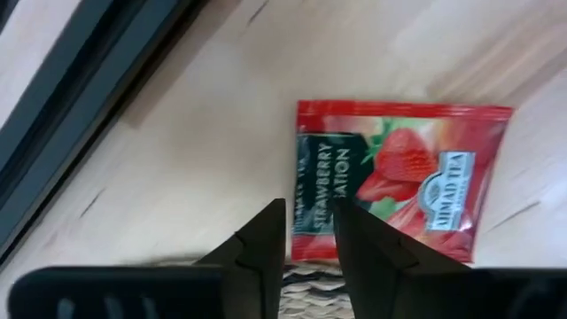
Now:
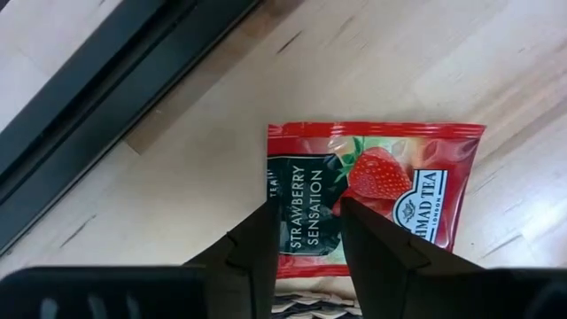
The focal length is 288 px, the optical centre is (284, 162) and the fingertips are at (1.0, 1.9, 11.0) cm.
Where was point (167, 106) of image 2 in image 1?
[155, 82]
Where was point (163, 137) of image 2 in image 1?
[154, 112]
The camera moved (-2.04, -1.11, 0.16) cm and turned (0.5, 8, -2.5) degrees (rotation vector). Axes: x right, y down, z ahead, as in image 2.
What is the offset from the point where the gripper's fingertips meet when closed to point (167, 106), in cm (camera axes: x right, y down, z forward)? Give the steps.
In image 1: (155, 82)
Lens distortion: small
With the camera's turn undone = (155, 82) rotated by (-0.5, -8, 2.5) degrees = (108, 72)
Shift in x = 108 - 167 = -59 px
Pixels from centre = 108 - 284 = -176 px
Depth = (focal length · move right - pixels from centre · move ahead) / shift = (288 · (-2.04) - (-176) · 0.16) / (-59) = (-587.52 - (-28.16)) / (-59) = -559.36 / (-59) = 9.5 cm
Right of the camera = (x - centre x) · depth / focal length = (167 - 284) · 9.5 / 288 = -3.9 cm
Down from the camera = (y - centre y) · depth / focal length = (106 - 162) · 9.5 / 288 = -1.8 cm
Offset = (right, down, depth) - fingertips = (-3.9, -1.8, 9.5) - (1.0, 1.9, 11.0) = (-4.9, -3.7, -1.5) cm
Is that point where the fingertips would close? no
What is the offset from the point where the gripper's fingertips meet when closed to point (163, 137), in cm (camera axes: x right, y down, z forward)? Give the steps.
In image 1: (154, 112)
Lens distortion: small
With the camera's turn undone = (154, 112) rotated by (-0.5, -8, 2.5) degrees = (105, 104)
Shift in x = 105 - 163 = -58 px
Pixels from centre = 105 - 284 = -179 px
Depth = (focal length · move right - pixels from centre · move ahead) / shift = (288 · (-2.04) - (-179) · 0.16) / (-58) = (-587.52 - (-28.64)) / (-58) = -558.88 / (-58) = 9.6 cm
Right of the camera = (x - centre x) · depth / focal length = (163 - 284) · 9.6 / 288 = -4.0 cm
Down from the camera = (y - centre y) · depth / focal length = (137 - 162) · 9.6 / 288 = -0.8 cm
Offset = (right, down, depth) - fingertips = (-4.0, -0.8, 9.6) - (1.0, 1.9, 11.0) = (-5.0, -2.7, -1.4) cm
Is that point where the fingertips would close? no
